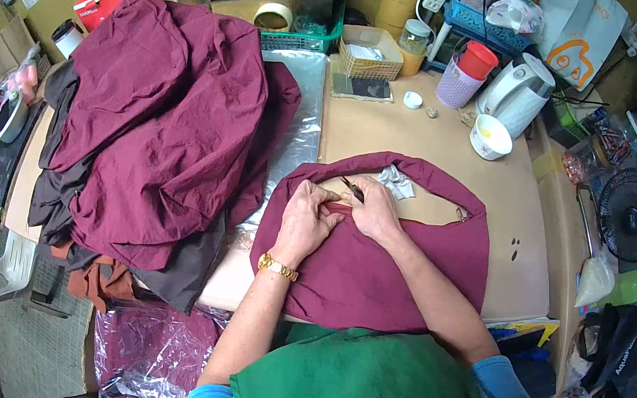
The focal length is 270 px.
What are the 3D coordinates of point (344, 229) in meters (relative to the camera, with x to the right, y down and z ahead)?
(0.042, 0.048, 0.423)

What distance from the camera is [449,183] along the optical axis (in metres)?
0.43

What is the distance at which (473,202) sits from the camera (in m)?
0.42

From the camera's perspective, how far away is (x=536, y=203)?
0.49 metres

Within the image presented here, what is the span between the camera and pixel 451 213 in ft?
1.51

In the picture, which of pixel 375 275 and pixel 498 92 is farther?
pixel 498 92

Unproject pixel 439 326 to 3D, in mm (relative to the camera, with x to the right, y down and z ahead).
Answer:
(172, 176, 317)

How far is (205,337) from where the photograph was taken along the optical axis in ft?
1.45

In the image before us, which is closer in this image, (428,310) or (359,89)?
(428,310)

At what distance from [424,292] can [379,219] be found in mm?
124

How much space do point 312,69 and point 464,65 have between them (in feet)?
1.13

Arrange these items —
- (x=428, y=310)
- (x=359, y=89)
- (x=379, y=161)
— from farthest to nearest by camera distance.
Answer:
(x=359, y=89) → (x=379, y=161) → (x=428, y=310)

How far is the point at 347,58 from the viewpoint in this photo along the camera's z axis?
52.5 cm

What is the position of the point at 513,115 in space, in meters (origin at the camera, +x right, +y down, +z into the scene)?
(0.455, -0.205, 0.477)

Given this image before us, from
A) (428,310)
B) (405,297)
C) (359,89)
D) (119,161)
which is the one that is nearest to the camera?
(119,161)

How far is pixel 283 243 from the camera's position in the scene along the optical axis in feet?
1.21

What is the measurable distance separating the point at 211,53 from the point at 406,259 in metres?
0.42

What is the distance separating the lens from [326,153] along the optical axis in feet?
1.60

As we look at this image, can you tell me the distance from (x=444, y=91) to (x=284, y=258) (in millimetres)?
529

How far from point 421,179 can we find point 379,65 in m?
0.27

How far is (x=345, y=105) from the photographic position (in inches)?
20.80

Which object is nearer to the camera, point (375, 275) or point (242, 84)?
point (242, 84)

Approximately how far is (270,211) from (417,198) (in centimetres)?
25.9
